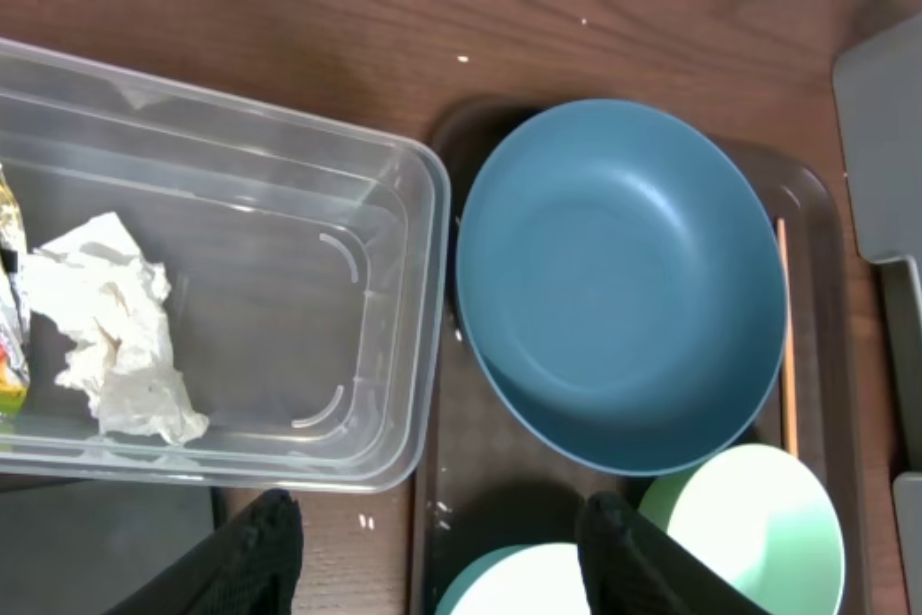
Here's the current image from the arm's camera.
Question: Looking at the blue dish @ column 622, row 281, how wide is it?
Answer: 189 millimeters

